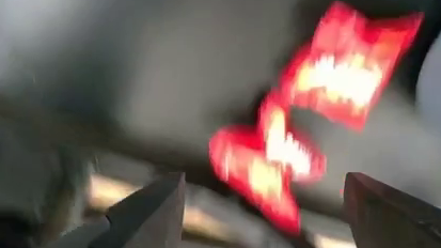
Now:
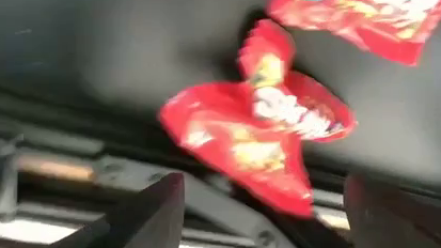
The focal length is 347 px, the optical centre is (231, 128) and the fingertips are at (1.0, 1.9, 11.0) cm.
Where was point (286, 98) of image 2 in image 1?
[285, 141]
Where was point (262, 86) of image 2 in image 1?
[271, 131]
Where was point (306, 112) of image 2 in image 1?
[299, 153]
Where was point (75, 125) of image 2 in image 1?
[145, 155]
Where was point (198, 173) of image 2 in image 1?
[224, 193]
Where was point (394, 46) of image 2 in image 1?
[349, 120]
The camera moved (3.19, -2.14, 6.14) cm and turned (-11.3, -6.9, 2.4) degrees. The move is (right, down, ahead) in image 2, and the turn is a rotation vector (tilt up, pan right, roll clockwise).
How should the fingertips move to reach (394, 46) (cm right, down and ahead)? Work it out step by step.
Match in image 1: (349, 120)
Lens distortion: small
With the camera's turn undone = (349, 120) rotated by (11.3, 6.9, -2.4) degrees = (400, 42)
Disparity in x = 400 - 394 = 6 px, too small to triangulate
Depth by eye ~ 12.6 cm
Right of the camera = (x - centre x) * depth / focal length = (394 - 231) * 12.6 / 347 = 5.9 cm
Down from the camera = (y - centre y) * depth / focal length = (46 - 128) * 12.6 / 347 = -3.0 cm
Offset = (right, down, depth) - fingertips = (5.9, -3.0, 12.6) - (1.0, 1.9, 11.0) = (4.9, -4.9, 1.6) cm
Would closing now pinch that exact spot? no
